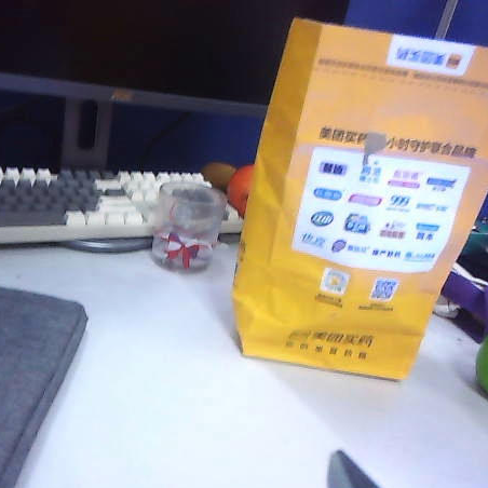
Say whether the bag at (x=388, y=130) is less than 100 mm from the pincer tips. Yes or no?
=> No.
